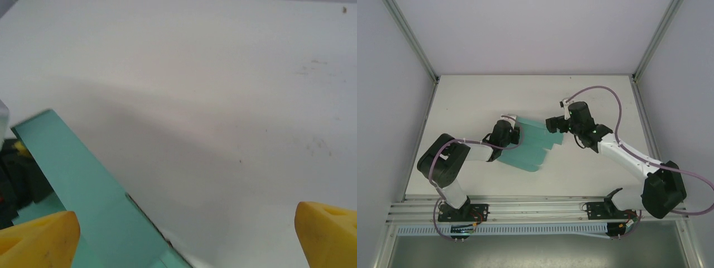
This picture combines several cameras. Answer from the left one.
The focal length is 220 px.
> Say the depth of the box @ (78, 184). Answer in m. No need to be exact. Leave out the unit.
0.17
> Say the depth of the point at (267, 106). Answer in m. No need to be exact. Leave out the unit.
0.30
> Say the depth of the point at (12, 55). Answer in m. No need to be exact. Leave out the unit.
0.46
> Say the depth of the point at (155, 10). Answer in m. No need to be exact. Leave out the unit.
0.45
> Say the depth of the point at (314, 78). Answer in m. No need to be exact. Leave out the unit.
0.31
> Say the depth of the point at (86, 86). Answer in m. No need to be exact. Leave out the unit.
0.39
